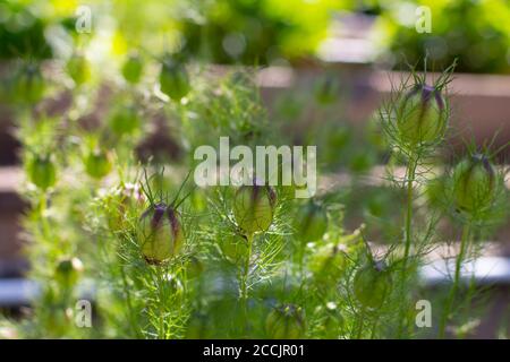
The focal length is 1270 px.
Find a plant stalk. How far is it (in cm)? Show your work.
Position in the image: (455, 281)
Edges: (441, 337), (468, 224)
Size in the image = sqrt((468 - 441)**2 + (337 - 224)**2) = 116 px
True size ~ 5.3 cm
Depth = focal length * true size / size in the image = 1270 * 5.3 / 116 = 58.0 cm
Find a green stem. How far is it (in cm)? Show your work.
Position in the image: (408, 235)
Edges: (399, 337), (413, 156)
Size in the image = sqrt((413 - 399)**2 + (337 - 156)**2) = 182 px
True size ~ 7.6 cm
Depth = focal length * true size / size in the image = 1270 * 7.6 / 182 = 53.0 cm
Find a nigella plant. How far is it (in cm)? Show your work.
Position in the image: (415, 151)
Edges: (401, 336), (424, 74)
Size in the image = sqrt((424 - 401)**2 + (336 - 74)**2) = 263 px
True size ~ 11.1 cm
Depth = focal length * true size / size in the image = 1270 * 11.1 / 263 = 53.6 cm
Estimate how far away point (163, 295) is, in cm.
53.0
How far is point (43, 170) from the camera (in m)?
0.666
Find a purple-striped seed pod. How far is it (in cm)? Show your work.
Position in the image: (160, 233)
Edges: (158, 264), (162, 204)
Size in the image = sqrt((162 - 158)**2 + (264 - 204)**2) = 60 px
True size ~ 2.4 cm
Depth = focal length * true size / size in the image = 1270 * 2.4 / 60 = 50.8 cm
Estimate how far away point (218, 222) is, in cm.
54.6
